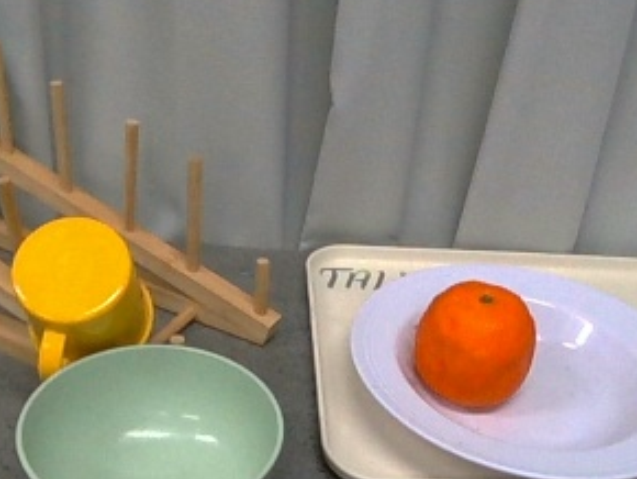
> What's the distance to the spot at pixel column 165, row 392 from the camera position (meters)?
0.494 meters.
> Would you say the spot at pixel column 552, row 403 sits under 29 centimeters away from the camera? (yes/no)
No.
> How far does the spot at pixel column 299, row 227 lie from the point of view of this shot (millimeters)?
739 millimeters.
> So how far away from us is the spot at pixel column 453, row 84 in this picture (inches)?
27.0 inches.
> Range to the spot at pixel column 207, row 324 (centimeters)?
62.7 centimeters.
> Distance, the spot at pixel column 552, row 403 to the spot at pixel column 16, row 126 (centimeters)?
45.4 centimeters.
